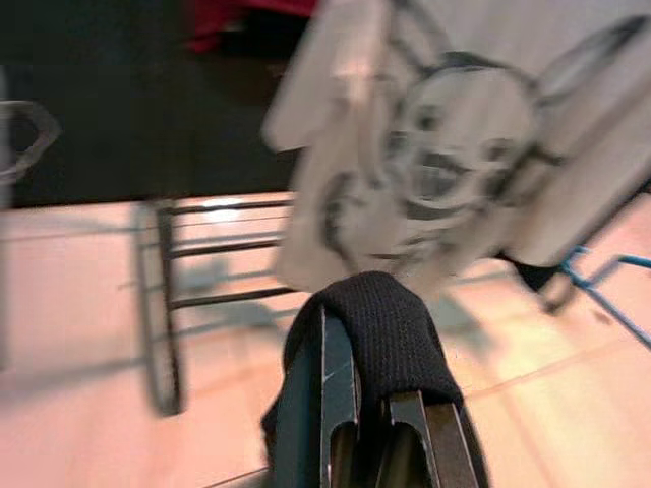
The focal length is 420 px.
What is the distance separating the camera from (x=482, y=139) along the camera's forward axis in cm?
46.5

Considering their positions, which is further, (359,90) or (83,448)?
(83,448)

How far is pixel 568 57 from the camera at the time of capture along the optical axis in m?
0.411

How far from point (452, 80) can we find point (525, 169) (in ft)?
0.527

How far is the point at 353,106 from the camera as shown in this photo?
1.387ft

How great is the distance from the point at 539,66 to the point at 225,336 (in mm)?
702

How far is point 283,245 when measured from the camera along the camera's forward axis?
57.7cm

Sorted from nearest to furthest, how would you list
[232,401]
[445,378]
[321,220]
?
[445,378]
[321,220]
[232,401]

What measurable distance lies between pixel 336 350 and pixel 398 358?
0.45 inches

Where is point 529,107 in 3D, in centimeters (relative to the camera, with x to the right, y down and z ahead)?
(22.0, -14.9, 44.7)

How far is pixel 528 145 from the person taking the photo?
1.578 feet

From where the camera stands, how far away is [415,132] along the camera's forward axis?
0.459 metres

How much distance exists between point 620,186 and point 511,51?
0.706ft

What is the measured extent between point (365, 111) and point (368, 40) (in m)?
0.071

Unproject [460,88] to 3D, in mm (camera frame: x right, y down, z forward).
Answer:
(137, -160, 426)

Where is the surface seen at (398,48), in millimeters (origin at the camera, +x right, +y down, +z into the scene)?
(68, -190, 399)

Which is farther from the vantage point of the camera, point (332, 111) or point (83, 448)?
point (83, 448)

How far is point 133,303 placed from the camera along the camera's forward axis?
0.832 meters

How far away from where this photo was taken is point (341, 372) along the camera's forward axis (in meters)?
0.073

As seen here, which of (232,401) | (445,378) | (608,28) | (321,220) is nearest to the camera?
(445,378)

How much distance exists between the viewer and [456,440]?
0.060m

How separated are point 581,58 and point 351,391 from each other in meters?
0.469

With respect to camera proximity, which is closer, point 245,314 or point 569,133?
point 569,133
